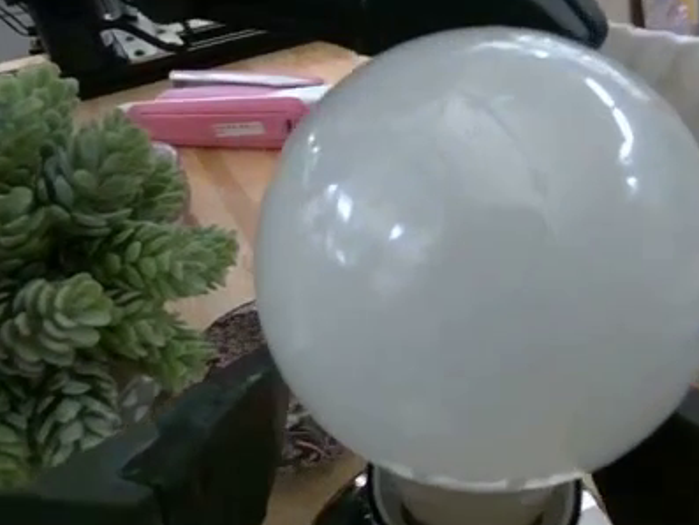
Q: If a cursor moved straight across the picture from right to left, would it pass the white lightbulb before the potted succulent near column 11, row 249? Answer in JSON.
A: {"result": "yes"}
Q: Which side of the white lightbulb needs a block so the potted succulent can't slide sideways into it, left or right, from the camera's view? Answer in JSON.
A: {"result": "left"}
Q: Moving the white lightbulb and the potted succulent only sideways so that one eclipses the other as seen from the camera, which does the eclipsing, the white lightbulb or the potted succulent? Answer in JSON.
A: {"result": "the white lightbulb"}
